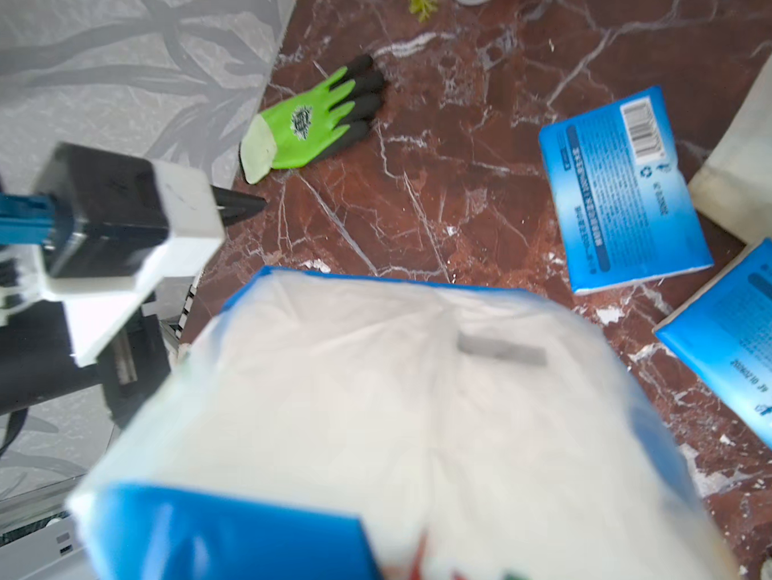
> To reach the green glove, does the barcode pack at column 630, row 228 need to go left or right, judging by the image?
left
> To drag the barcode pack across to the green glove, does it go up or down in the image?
up
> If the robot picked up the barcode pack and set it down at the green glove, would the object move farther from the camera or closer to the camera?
farther
